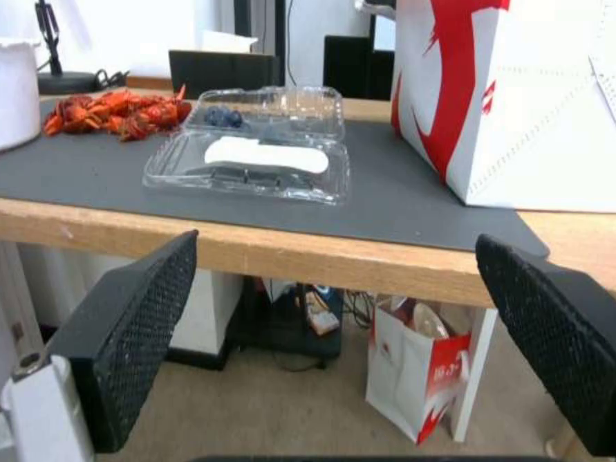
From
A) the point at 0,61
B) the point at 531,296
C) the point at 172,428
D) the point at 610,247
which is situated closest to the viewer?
the point at 531,296

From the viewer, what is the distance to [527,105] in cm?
29.6

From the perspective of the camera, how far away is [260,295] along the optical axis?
1.404 m

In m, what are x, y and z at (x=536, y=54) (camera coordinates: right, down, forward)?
(0.195, -0.114, 0.284)

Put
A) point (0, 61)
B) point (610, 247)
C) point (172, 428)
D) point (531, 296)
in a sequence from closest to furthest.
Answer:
point (531, 296) → point (610, 247) → point (0, 61) → point (172, 428)

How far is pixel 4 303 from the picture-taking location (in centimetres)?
102.4

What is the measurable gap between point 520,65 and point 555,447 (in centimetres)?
109.7

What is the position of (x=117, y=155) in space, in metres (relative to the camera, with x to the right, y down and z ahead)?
(-0.235, -0.070, 0.408)

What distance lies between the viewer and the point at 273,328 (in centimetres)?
129.5

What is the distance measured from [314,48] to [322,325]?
6.503 ft

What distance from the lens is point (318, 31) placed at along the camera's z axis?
2.651 meters

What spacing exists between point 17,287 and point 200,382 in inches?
24.60

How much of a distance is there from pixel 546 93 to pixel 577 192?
0.087 metres

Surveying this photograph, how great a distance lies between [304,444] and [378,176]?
0.882m

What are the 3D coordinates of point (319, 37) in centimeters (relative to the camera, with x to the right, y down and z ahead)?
(8.6, -116.2, 266.2)

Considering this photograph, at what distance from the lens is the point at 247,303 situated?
1313mm

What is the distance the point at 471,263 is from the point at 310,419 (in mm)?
993

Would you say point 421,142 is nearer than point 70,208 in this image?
No

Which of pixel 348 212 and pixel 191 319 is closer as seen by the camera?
pixel 348 212

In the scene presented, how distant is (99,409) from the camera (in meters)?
0.065

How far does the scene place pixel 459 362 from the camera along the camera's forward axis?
38.85 inches

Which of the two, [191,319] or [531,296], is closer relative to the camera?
[531,296]

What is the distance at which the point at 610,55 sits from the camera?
28.7 cm
